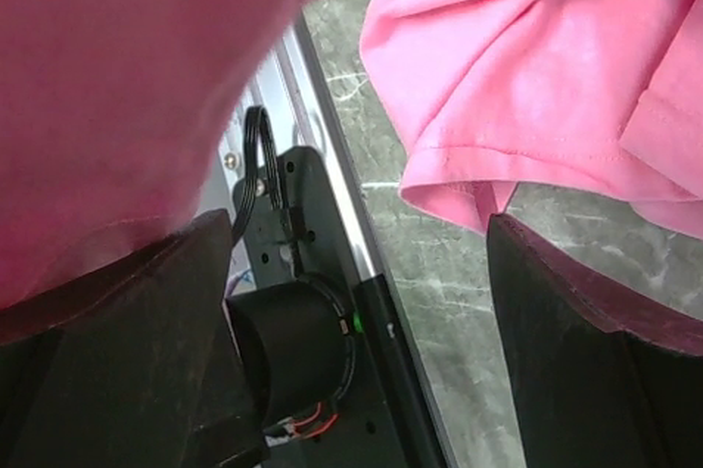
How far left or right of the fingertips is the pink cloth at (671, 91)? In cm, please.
10.4 cm to the right
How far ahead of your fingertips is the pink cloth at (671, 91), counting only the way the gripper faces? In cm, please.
Around 5.9 cm
